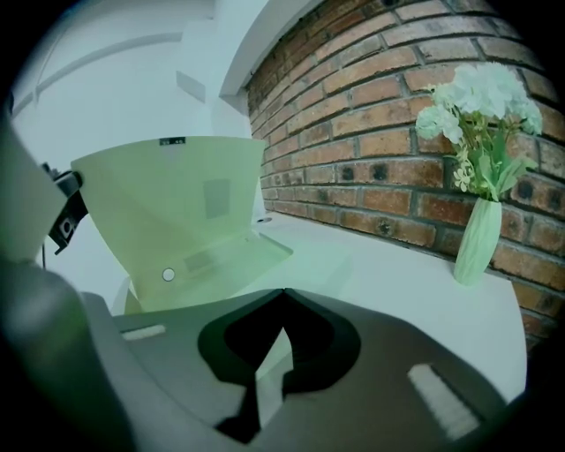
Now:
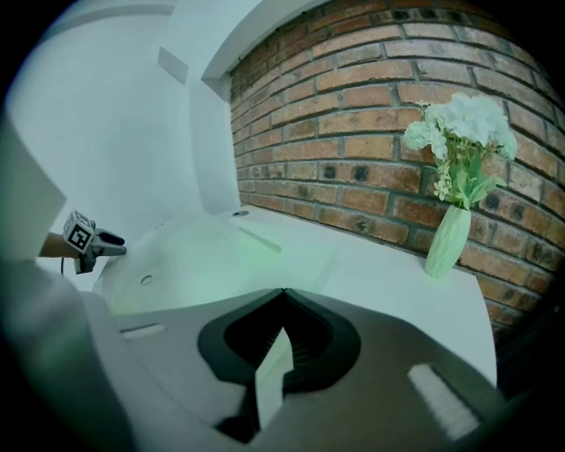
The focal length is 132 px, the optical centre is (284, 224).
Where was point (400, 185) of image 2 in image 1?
[422, 181]
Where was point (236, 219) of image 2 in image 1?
[258, 225]
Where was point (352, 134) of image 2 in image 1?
[366, 132]
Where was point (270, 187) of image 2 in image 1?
[291, 194]
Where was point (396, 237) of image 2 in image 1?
[423, 239]
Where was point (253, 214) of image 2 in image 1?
[276, 221]
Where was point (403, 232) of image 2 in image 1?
[430, 233]
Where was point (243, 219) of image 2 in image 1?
[265, 225]
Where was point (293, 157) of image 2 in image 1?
[311, 162]
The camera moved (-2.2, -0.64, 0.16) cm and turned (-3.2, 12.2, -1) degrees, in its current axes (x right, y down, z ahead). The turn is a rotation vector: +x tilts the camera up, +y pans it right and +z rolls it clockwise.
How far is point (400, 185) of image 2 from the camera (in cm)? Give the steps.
Match in image 1: (422, 181)
Lens distortion: too large to triangulate
Depth ≈ 20.9 cm
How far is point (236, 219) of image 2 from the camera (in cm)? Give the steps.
Match in image 1: (258, 225)
Lens distortion: small
Without the rotation = (258, 225) rotated by (3.2, -12.2, 1) degrees = (227, 217)
Disparity in x = 227 − 236 = -9 px, too small to triangulate
Depth ≈ 46.4 cm
